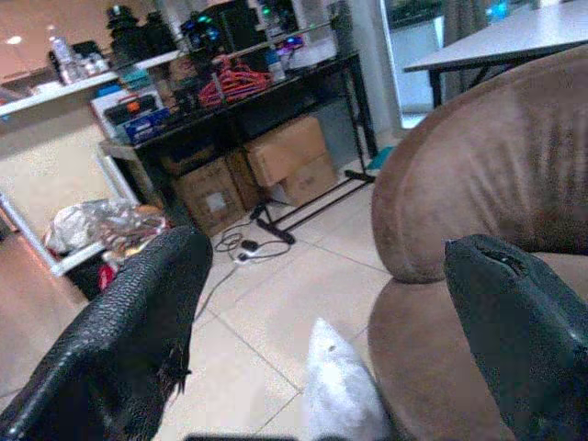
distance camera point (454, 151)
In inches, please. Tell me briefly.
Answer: Seen from the camera, point (454, 151) lies at a depth of 28.9 inches.
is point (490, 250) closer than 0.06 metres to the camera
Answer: No
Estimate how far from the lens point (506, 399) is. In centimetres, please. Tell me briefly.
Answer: The camera is separated from point (506, 399) by 7.7 centimetres.
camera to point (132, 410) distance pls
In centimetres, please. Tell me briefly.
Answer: Point (132, 410) lies at roughly 6.4 centimetres from the camera.
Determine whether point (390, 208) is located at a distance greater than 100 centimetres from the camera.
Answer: No
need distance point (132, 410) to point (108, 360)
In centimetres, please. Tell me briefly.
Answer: distance from point (132, 410) to point (108, 360) is roughly 1.2 centimetres
